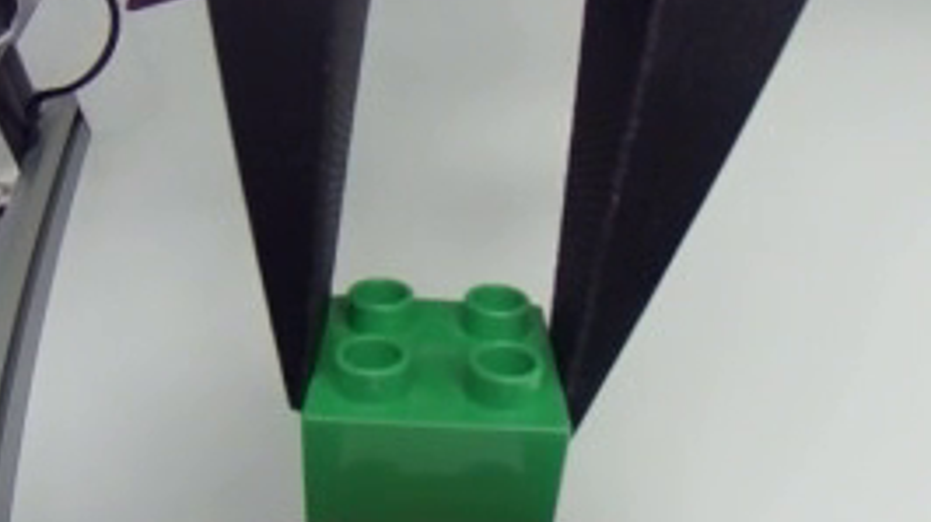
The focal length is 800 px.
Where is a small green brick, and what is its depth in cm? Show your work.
Pixel: (435, 425)
Opposite edges: (302, 407), (564, 417)
Apparent size = √((564 - 302)² + (417 - 407)²) = 262 px
True size ≈ 3.3 cm
Depth = focal length · true size / apparent size = 800 · 3.3 / 262 = 10.1 cm
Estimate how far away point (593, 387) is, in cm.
10.3
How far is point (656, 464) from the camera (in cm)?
27.7
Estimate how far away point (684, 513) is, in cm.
26.3
